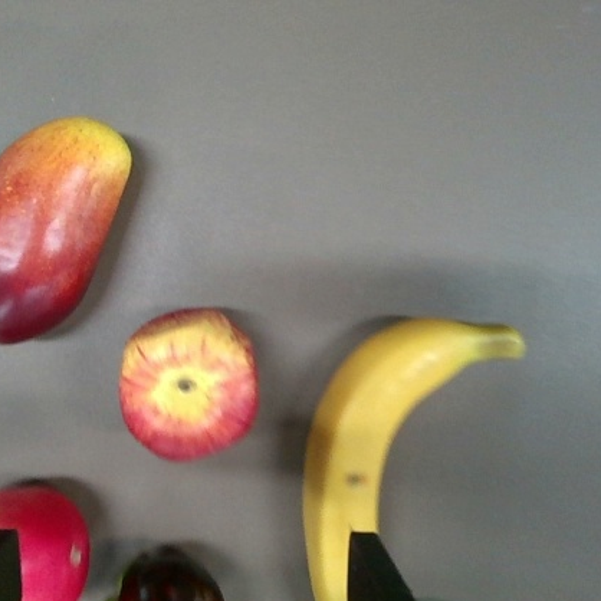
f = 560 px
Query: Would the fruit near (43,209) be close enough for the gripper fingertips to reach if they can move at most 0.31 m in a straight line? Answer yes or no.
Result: Yes
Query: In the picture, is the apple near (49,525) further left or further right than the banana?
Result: Left
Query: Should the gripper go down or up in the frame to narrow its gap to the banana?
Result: Up
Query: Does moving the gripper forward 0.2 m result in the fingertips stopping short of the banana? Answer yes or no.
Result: No
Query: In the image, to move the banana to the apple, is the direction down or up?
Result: Down
